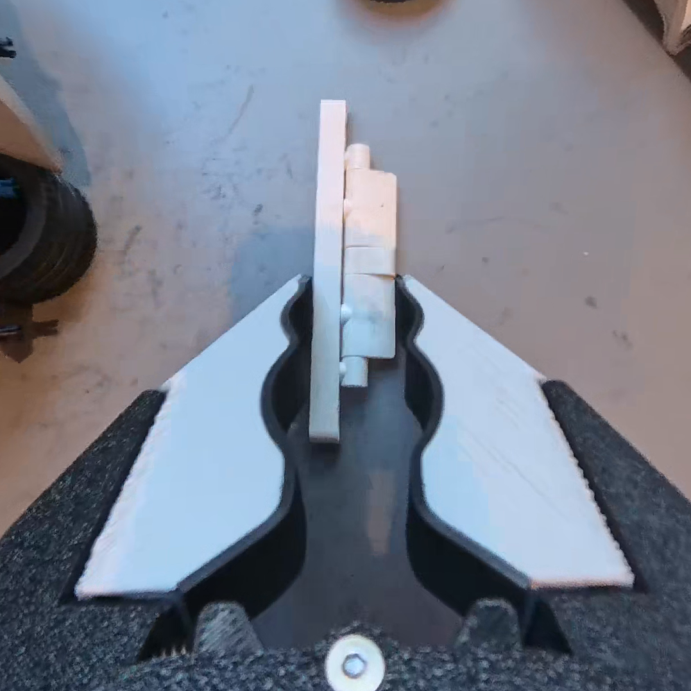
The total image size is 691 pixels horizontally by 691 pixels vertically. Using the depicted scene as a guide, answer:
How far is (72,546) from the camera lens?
6.9cm

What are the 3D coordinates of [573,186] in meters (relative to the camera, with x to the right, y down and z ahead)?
(0.069, -0.048, 0.153)

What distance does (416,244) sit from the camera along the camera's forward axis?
0.510 feet

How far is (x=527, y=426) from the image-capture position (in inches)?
3.40

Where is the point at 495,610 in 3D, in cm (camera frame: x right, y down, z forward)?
(1.8, 3.1, 6.0)

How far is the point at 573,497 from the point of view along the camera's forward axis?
0.07 m

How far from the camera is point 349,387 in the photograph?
15.2 centimetres

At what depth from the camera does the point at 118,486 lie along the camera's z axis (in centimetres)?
7.7

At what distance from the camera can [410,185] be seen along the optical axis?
0.518 ft

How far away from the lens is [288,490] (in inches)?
2.97

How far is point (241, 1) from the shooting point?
0.563ft

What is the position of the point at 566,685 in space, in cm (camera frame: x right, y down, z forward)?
(2.2, 3.3, 5.0)
